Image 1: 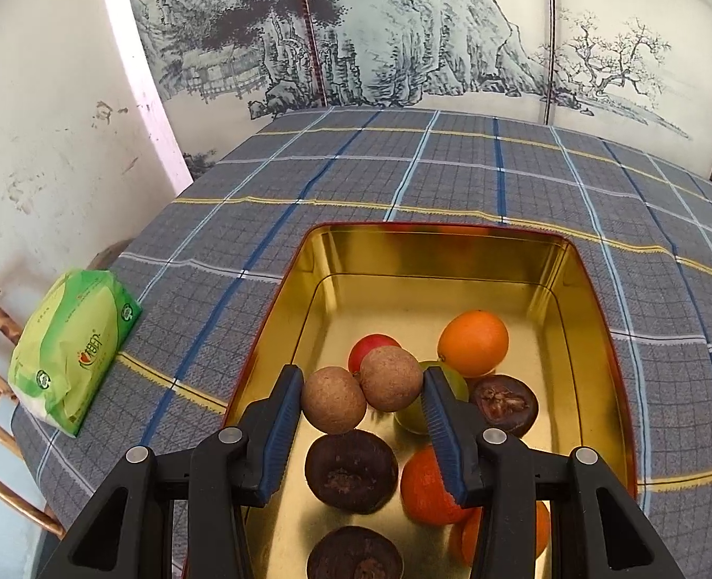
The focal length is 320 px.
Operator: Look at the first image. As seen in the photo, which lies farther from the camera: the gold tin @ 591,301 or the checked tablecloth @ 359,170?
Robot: the checked tablecloth
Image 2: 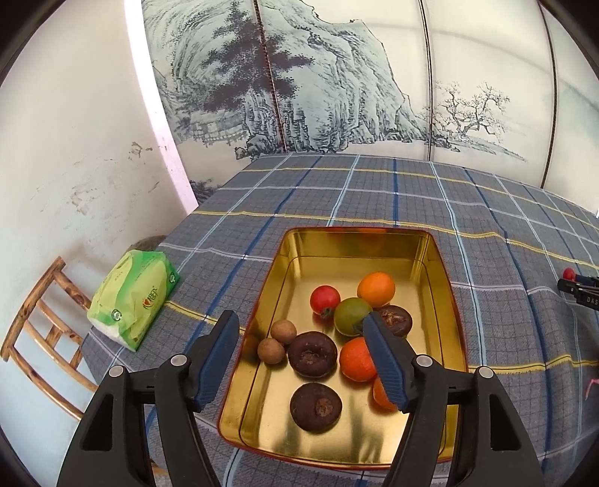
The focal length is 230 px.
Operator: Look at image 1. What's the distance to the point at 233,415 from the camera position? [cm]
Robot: 12.8 centimetres
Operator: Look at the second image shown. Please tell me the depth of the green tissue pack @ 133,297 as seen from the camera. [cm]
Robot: 22.6 centimetres
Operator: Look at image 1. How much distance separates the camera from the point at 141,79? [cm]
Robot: 62.8 centimetres
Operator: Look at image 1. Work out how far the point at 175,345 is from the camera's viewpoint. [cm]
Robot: 21.9 centimetres
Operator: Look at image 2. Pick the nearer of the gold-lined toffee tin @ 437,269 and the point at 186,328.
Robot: the gold-lined toffee tin @ 437,269
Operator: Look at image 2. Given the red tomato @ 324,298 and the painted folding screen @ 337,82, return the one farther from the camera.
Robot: the painted folding screen
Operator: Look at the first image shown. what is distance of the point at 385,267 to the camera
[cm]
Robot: 22.8 centimetres
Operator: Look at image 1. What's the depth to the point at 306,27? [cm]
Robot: 50.6 centimetres
